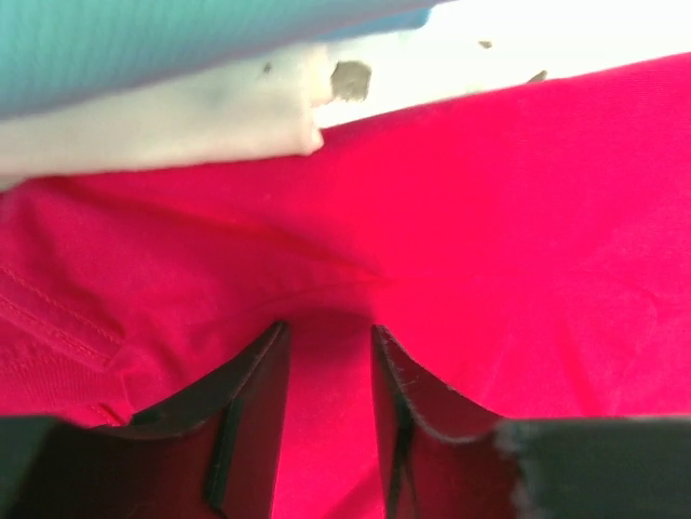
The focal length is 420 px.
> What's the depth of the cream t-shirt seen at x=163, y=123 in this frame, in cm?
10.8 cm
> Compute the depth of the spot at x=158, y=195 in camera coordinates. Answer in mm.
127 mm
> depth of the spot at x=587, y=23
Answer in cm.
14.4 cm
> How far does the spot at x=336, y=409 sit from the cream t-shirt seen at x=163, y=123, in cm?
11.5 cm
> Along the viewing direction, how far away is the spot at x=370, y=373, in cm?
16.0 cm
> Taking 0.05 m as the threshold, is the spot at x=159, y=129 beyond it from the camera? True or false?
true
